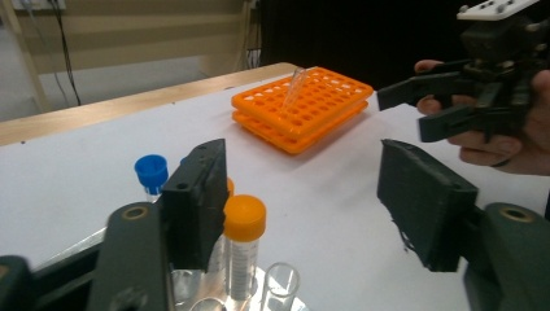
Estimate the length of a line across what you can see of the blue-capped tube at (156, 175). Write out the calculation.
Physical span ≈ 1.6 cm
Endpoints: (139, 182), (168, 171)
Span in pixels = √((168 - 139)² + (182 - 171)²) = 31 px
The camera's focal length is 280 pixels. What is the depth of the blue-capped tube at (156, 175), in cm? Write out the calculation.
Distance from the camera = focal length · physical span / span in pixels = 280 · 1.6 / 31 = 14.5 cm
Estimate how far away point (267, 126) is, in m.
0.390
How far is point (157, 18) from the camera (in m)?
1.471
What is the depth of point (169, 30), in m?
1.544
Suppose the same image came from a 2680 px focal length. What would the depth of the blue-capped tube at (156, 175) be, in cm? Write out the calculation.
Distance from the camera = focal length · physical span / span in pixels = 2680 · 1.6 / 31 = 138.3 cm
